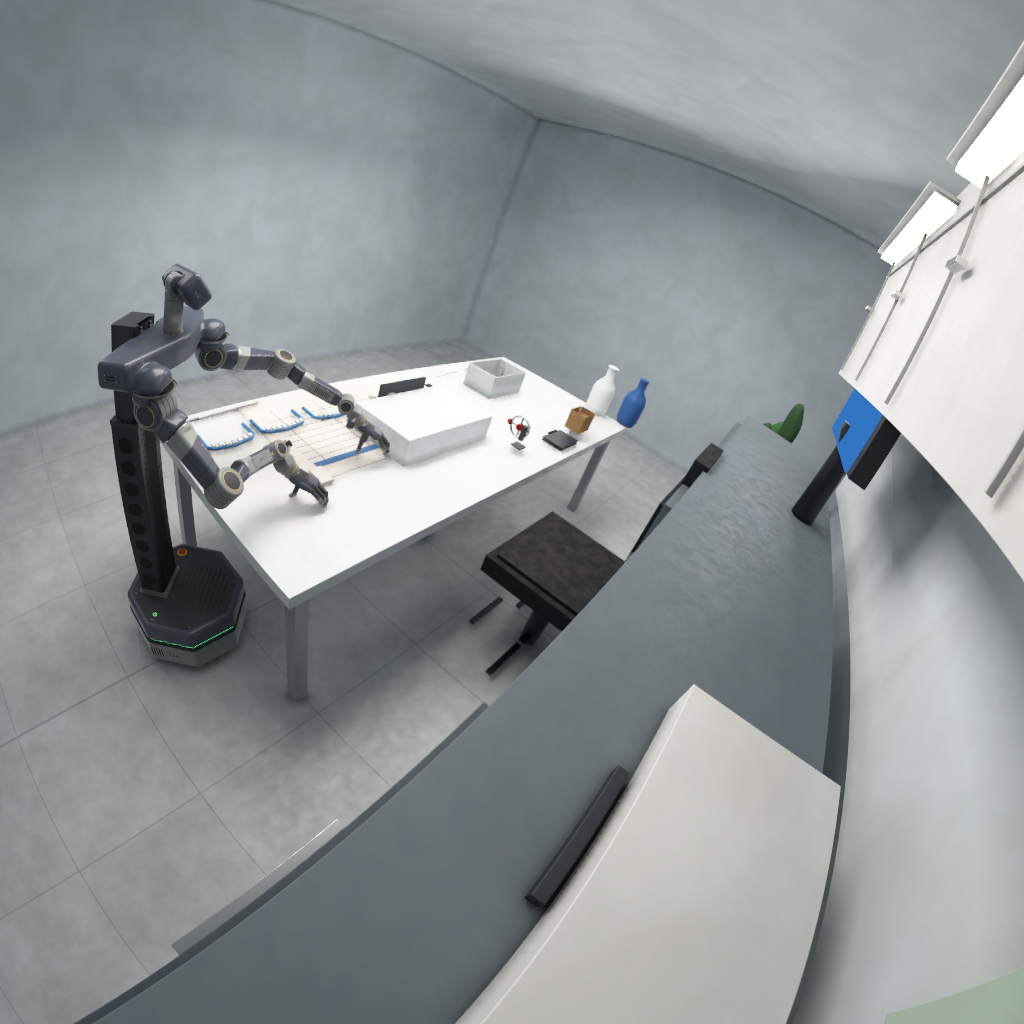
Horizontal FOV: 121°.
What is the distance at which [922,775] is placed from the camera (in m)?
0.541

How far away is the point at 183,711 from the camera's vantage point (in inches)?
58.85

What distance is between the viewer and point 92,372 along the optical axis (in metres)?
2.500

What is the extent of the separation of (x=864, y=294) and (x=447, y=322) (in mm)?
4684

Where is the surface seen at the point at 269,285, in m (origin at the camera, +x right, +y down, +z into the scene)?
(-2.039, -1.904, 3.423)

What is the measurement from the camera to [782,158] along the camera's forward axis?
2.500 meters

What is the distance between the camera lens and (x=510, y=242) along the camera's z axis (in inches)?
205.45

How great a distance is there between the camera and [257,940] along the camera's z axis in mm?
282

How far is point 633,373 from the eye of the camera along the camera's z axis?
4.991m

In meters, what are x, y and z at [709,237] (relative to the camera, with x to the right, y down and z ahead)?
(1.962, -2.727, 4.014)

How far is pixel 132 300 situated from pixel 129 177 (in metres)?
0.909

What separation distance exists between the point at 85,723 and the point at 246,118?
3770 mm

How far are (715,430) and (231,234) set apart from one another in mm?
4802

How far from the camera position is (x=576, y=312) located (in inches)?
200.92

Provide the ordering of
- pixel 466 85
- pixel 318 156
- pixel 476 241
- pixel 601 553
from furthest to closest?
1. pixel 476 241
2. pixel 466 85
3. pixel 318 156
4. pixel 601 553

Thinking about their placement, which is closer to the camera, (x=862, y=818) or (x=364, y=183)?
(x=862, y=818)

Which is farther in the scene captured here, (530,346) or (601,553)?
(530,346)

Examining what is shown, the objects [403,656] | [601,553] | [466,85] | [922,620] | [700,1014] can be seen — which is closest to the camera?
[700,1014]

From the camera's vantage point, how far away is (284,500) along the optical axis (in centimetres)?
157.8

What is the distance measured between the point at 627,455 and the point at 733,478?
328.5 centimetres

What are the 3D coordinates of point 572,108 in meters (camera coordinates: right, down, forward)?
(0.586, -3.908, 3.537)

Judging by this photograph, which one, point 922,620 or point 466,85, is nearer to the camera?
point 922,620

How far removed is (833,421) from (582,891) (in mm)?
4869
